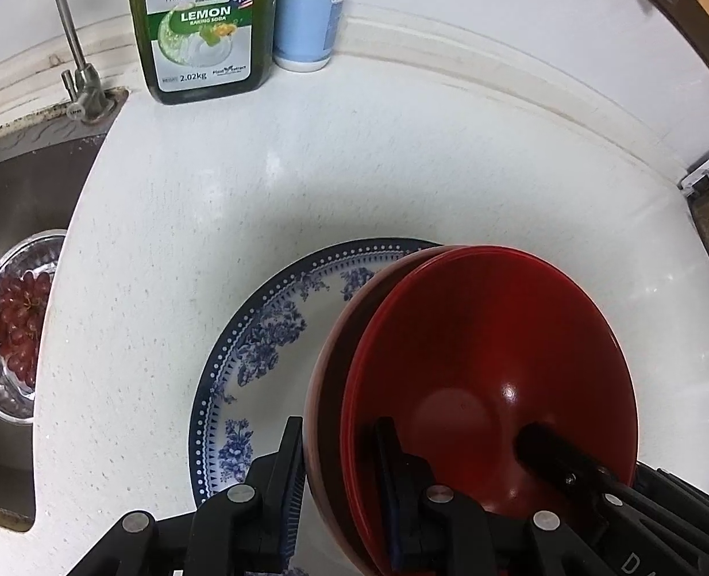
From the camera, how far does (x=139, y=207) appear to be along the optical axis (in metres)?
0.20

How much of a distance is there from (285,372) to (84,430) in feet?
0.40

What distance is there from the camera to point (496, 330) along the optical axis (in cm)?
13.8

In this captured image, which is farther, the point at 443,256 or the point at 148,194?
the point at 148,194

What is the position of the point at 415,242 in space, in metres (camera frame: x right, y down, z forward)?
(0.034, -0.026, 0.195)

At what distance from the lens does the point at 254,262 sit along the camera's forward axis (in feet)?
0.66

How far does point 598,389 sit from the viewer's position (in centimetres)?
11.8

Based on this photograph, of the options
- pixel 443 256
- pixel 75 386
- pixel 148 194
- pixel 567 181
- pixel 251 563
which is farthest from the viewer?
pixel 567 181

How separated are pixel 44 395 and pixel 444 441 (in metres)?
0.22

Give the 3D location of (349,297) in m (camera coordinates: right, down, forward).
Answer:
(-0.003, 0.005, 0.177)

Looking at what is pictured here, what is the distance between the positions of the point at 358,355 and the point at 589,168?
16.85 inches

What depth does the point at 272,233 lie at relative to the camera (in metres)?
0.21

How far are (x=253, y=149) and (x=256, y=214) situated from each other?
0.204ft

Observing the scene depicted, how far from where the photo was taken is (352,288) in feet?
0.58

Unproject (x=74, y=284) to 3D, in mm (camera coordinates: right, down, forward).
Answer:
(-174, -9, 171)

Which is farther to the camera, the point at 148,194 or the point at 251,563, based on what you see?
the point at 148,194

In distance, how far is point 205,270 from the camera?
19.2 cm

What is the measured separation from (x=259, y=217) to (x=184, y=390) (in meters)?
0.11

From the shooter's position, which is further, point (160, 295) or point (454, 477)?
point (160, 295)

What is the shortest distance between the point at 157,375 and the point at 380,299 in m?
0.13

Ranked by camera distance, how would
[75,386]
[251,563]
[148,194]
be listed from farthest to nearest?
1. [148,194]
2. [75,386]
3. [251,563]

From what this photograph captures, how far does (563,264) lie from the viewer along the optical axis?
0.26 m

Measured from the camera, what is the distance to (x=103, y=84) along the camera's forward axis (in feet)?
0.83
